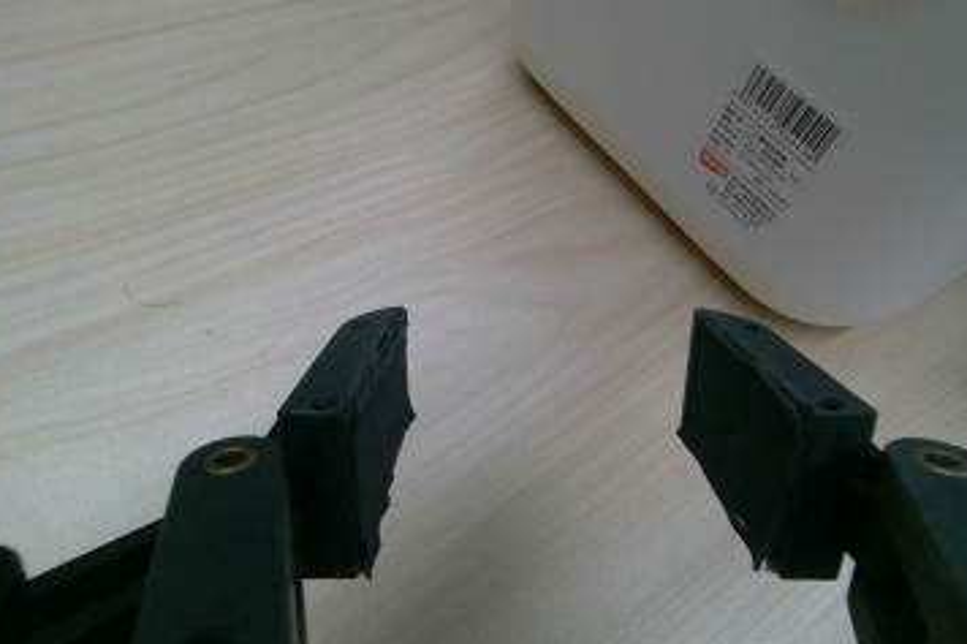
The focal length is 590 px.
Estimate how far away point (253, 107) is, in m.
0.195
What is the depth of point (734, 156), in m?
0.146
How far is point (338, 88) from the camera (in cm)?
20.6
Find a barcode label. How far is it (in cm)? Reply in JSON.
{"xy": [764, 93], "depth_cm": 13.2}
